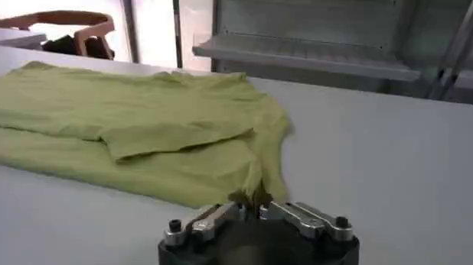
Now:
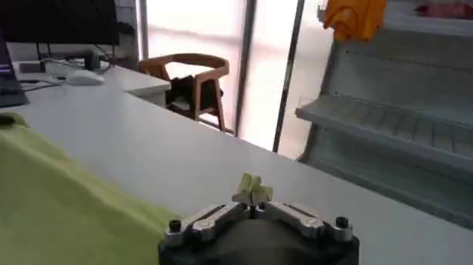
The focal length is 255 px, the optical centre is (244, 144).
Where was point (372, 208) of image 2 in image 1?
[260, 85]
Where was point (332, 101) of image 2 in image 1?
[225, 39]
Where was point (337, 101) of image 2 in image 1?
[230, 38]
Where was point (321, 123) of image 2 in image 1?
[218, 56]
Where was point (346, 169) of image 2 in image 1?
hidden
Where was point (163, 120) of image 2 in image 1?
[52, 60]
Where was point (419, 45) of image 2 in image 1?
out of view
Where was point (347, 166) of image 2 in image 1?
hidden
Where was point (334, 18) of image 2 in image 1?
out of view
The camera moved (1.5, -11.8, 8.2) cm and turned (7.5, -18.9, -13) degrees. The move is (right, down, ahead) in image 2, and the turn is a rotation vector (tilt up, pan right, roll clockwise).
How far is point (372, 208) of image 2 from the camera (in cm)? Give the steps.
In image 1: (260, 85)
Lens distortion: small
Corrected for the turn = (260, 85) rotated by (-7.5, 18.9, 13) degrees = (358, 131)
Disparity in y = 131 - 208 = -77 px
Pixels from centre = 131 - 144 = -13 px
Depth = (focal length * move down - pixels from centre * move ahead) / disparity = (255 * (-11.8) - (-13) * 8.2) / (-77) = (-3009 - (-106.6)) / (-77) = -2902.4 / (-77) = 37.7 cm
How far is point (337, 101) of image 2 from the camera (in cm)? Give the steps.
In image 1: (230, 38)
Lens distortion: small
Corrected for the turn = (230, 38) rotated by (-7.5, 18.9, 13) degrees = (335, 80)
Disparity in y = 80 - 101 = -21 px
Pixels from centre = 80 - 144 = -64 px
Depth = (focal length * move down - pixels from centre * move ahead) / disparity = (255 * (-11.8) - (-64) * 8.2) / (-21) = (-3009 - (-524.8)) / (-21) = -2484.2 / (-21) = 118.3 cm
